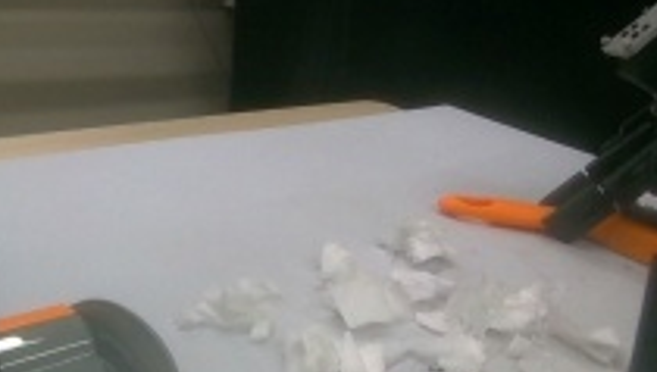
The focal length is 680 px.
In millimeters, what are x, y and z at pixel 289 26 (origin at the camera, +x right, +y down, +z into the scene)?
(-98, -373, 1633)

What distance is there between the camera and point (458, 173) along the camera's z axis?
0.573 meters

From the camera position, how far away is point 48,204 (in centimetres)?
38.6

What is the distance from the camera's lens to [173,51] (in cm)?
174.3

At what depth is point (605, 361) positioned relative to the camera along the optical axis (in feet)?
1.089

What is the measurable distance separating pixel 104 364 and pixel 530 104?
1.093m

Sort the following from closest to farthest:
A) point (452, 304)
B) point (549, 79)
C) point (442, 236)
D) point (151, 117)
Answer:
point (452, 304), point (442, 236), point (549, 79), point (151, 117)

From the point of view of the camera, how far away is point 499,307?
1.165 feet

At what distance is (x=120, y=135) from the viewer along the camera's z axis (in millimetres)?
581

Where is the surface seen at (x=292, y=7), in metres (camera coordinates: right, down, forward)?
(-0.089, -0.411, 1.611)

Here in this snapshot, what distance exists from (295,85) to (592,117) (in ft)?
2.438

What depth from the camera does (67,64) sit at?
1.555 meters

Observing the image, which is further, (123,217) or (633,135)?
(633,135)

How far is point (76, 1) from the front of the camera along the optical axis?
152.7 cm

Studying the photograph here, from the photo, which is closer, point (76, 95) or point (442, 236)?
point (442, 236)

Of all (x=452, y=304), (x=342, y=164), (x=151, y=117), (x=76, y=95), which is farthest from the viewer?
(x=151, y=117)

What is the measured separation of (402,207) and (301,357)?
8.11 inches

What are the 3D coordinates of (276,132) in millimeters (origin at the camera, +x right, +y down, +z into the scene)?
(-47, -46, 597)

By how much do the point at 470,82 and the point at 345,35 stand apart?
1.142ft

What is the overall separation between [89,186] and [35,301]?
0.140 metres

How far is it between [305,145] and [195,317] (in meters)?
0.287

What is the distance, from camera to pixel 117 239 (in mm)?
361

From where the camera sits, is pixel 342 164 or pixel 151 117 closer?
pixel 342 164
